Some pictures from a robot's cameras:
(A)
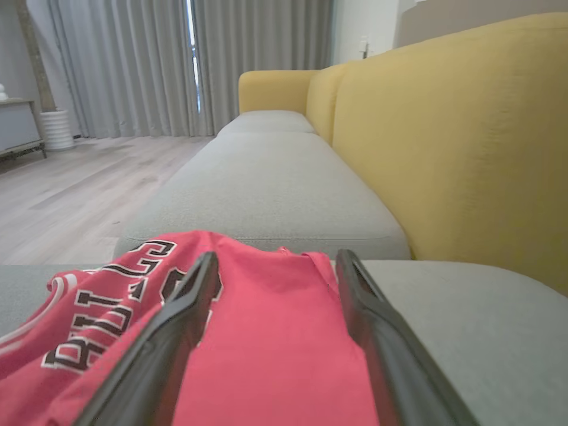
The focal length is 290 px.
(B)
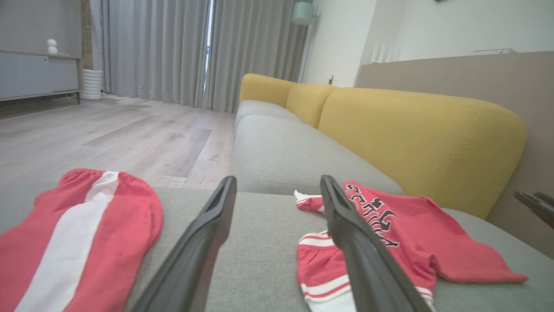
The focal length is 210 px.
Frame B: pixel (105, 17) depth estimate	2764 millimetres
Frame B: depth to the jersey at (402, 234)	310 millimetres
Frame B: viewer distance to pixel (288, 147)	818 millimetres
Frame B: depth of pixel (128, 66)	3036 millimetres
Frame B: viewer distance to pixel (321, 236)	290 millimetres
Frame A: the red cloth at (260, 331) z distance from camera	244 millimetres
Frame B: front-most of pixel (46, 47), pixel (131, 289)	Pixel (131, 289)
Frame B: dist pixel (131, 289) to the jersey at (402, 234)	343 millimetres
